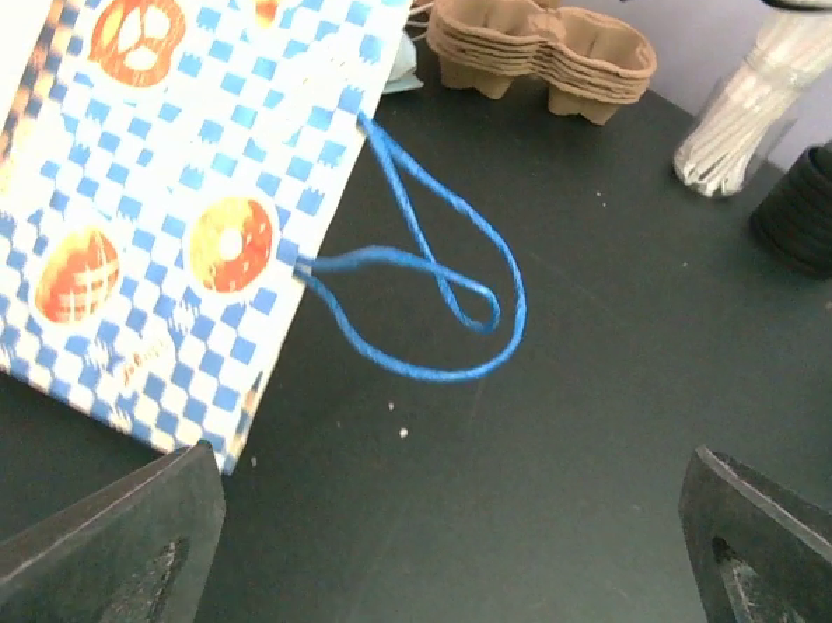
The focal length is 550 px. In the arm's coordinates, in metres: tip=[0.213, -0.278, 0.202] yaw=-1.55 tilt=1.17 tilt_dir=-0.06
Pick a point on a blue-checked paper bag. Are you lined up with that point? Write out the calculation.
Blue-checked paper bag: at (154, 189)
Spot straight below the gripper: below the picture
Gap right in the picture ≈ -0.125 m
Gap up in the picture ≈ 0.159 m
Picture right, in the arm's axes = (cos(yaw), sin(yaw)) = (cos(-1.55), sin(-1.55)) = (0.021, -1.000)
Picture up, in the arm's axes = (-sin(yaw), cos(yaw)) = (1.000, 0.021)
Move = gap right × picture right + gap up × picture up = -0.125 × (0.021, -1.000) + 0.159 × (1.000, 0.021) = (0.156, 0.128) m
Target = tip + move = (0.213, -0.278) + (0.156, 0.128) = (0.369, -0.150) m
Length of the move = √(0.156² + 0.128²) = 0.202 m
Lined up (within 0.02 m)? 0.202 ≥ 0.02, so no
